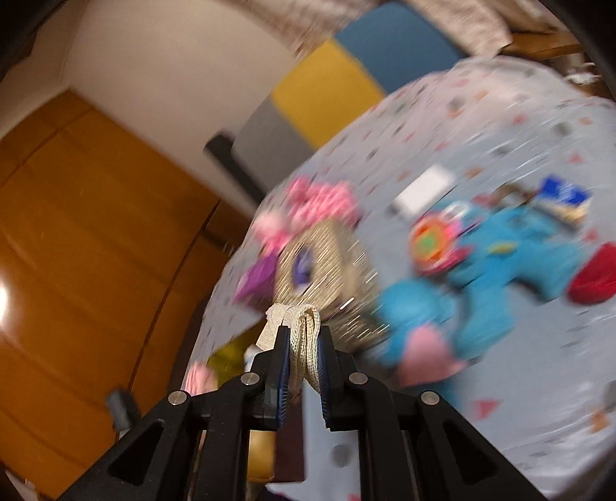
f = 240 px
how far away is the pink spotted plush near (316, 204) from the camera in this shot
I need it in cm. 38.9
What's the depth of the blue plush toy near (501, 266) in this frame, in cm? 15.7
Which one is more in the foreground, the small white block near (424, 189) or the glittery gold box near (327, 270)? glittery gold box
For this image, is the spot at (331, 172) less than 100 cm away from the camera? yes
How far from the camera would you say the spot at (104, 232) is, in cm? 90.7
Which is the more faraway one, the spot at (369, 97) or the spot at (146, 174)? spot at (146, 174)
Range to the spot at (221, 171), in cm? 138.5
